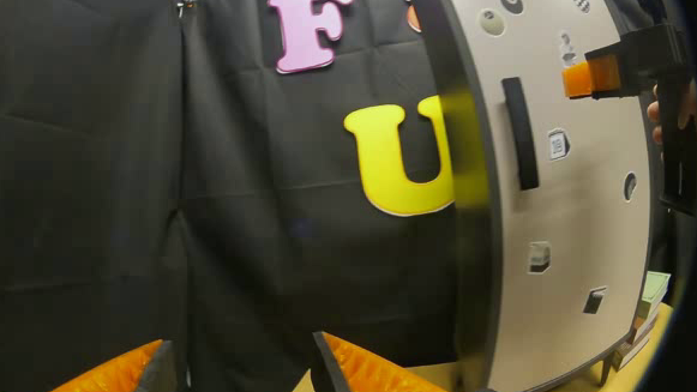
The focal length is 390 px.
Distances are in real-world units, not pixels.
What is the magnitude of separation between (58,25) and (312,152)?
81.5 centimetres

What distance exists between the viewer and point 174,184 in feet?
3.676

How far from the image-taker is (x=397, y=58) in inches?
39.34

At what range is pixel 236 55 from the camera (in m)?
1.109

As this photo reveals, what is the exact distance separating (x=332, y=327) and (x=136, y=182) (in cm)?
72.2

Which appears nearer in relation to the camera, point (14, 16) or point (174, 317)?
point (14, 16)

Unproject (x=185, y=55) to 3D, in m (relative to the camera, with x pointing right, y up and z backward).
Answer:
(-0.558, 0.566, -1.175)

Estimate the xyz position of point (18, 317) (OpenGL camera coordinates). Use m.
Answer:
(-0.672, -0.336, -0.558)

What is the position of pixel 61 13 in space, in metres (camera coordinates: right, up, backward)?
(-0.739, 0.557, -0.695)

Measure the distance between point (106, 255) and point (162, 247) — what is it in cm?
21.7

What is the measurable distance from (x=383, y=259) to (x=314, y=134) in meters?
0.420

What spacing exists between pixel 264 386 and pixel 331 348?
109.1 centimetres

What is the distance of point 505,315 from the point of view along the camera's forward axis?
54.8cm

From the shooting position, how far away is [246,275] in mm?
1045

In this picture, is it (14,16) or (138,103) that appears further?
(138,103)

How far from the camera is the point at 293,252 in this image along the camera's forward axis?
3.346 feet

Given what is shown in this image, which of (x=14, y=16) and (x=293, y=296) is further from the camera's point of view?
(x=293, y=296)

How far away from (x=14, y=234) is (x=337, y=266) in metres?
0.791

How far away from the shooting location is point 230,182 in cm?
107.4

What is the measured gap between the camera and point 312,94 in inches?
41.04

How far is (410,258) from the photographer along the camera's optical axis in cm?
96.1
